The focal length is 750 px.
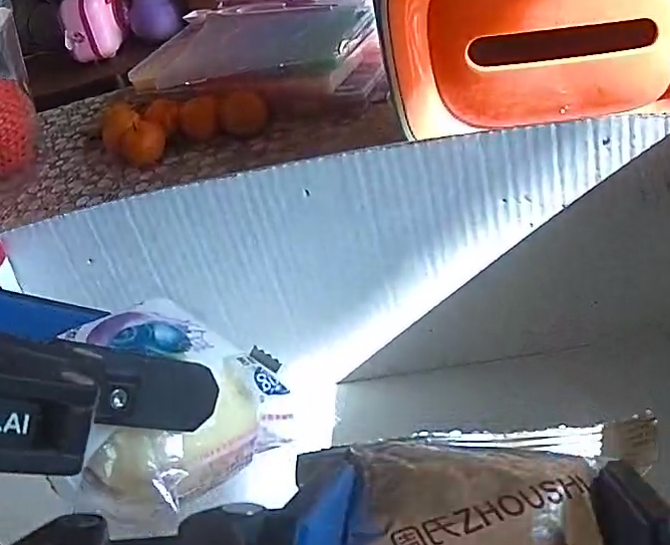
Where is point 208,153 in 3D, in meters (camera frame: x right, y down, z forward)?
(-0.095, -0.087, 0.543)

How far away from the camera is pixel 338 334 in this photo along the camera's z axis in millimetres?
308

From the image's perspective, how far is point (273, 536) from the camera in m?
0.095

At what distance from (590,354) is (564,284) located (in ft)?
0.123

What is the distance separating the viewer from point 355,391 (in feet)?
1.046

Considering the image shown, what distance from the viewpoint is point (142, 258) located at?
0.952 ft

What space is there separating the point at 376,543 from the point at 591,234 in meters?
0.188

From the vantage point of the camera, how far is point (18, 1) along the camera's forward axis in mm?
1946

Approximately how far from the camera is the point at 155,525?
208 mm

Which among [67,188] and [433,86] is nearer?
[433,86]

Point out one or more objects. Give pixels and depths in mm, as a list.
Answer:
- box [455,230]: 275 mm
- snack packet [225,423]: 208 mm
- silver ZHOUSHI packet [483,539]: 113 mm

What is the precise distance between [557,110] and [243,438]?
0.267 m

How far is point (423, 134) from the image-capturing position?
0.400 metres

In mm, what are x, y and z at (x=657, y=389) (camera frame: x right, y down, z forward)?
(128, 47, 277)

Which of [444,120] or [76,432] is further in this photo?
[444,120]

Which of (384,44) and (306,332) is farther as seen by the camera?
(384,44)

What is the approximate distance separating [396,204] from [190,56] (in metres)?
0.372

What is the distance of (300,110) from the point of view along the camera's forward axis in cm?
54.3
